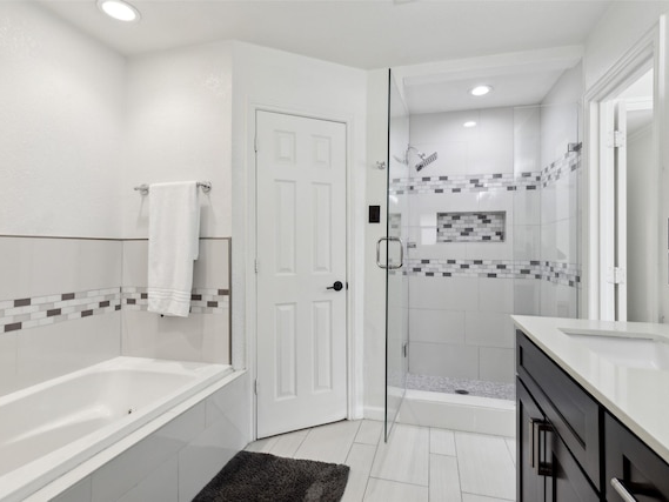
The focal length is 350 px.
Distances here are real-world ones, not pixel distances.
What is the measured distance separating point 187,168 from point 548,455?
88.8 inches

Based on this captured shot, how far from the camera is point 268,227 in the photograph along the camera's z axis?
221 centimetres

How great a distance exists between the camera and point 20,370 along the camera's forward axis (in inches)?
68.7

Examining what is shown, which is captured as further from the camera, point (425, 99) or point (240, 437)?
point (425, 99)

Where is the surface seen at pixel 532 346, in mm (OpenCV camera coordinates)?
(674, 325, 1162)

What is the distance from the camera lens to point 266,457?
1.97 meters

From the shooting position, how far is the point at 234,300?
2.14 meters

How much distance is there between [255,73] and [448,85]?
1.35 metres

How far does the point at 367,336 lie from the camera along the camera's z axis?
241 cm

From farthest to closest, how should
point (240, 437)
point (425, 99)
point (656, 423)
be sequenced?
point (425, 99) > point (240, 437) > point (656, 423)

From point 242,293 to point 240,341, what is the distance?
0.97ft

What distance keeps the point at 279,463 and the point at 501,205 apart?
2.44 m

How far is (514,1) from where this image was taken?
5.61 ft

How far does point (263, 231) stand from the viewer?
7.24 feet

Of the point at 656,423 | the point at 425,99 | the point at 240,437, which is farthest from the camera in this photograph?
the point at 425,99

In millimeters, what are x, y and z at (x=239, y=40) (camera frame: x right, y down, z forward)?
(-576, -1279, 2124)

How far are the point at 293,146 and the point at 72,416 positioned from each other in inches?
76.5

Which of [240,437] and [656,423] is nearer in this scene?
[656,423]

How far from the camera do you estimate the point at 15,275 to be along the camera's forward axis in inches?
68.3

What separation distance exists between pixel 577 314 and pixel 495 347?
0.86 metres

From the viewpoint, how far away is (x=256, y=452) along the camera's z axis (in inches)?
80.5

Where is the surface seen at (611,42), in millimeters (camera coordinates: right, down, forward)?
(1388, -1041, 1692)

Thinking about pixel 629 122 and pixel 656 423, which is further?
pixel 629 122
